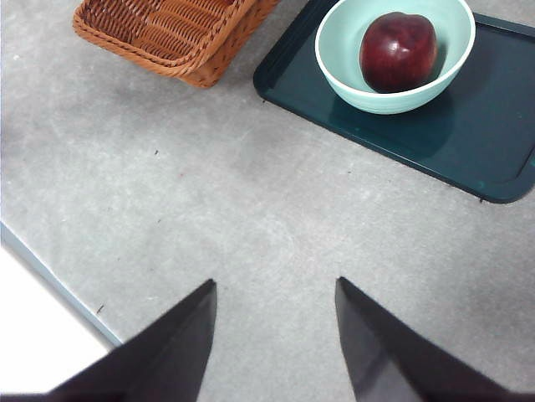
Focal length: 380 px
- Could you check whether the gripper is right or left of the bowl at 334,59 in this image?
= left
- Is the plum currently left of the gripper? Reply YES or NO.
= NO
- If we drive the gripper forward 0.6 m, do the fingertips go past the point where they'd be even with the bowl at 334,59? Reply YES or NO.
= YES
